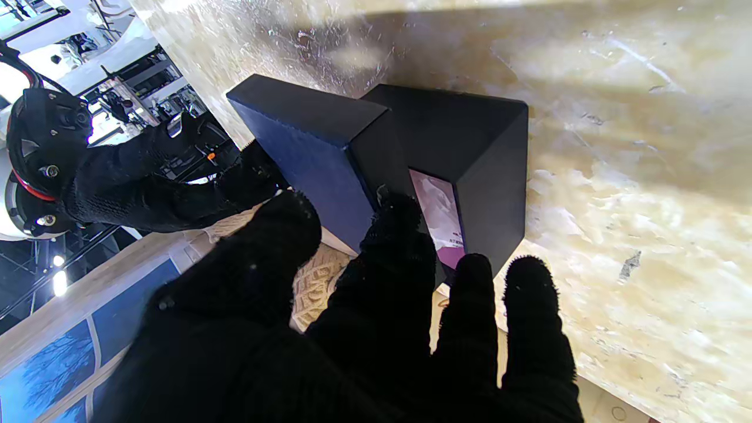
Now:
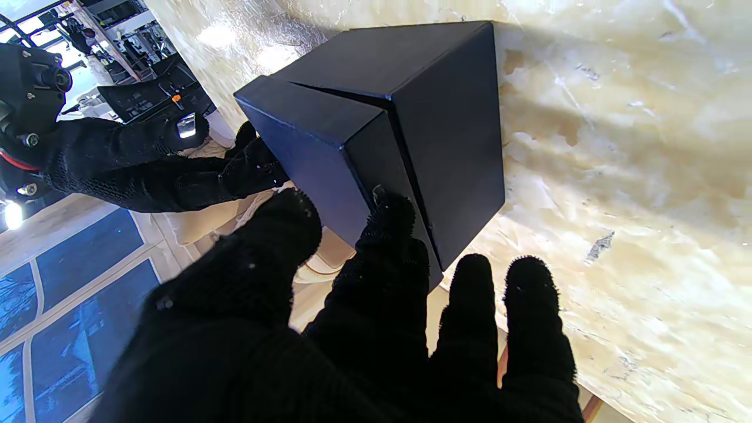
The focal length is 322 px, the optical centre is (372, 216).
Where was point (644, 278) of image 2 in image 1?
[677, 293]
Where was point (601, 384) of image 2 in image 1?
[656, 405]
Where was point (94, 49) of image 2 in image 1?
[130, 116]
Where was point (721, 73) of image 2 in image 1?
[706, 115]
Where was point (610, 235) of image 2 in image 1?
[637, 255]
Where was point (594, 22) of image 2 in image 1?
[591, 82]
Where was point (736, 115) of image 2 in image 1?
[727, 147]
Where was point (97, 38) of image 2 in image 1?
[134, 107]
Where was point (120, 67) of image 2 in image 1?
hidden
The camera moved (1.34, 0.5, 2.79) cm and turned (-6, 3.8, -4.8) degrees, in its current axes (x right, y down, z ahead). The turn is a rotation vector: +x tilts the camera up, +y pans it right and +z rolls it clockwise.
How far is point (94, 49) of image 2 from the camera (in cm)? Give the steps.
Match in image 1: (130, 116)
Lens distortion: small
With the camera's turn undone = (130, 116) rotated by (6, -3.8, 4.8) degrees = (95, 48)
Shift in x = 95 - 94 = 1 px, too small to triangulate
Depth by eye: about 292.5 cm
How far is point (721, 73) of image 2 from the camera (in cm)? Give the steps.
Match in image 1: (706, 115)
Lens distortion: too large to triangulate
Depth by eye: about 11.0 cm
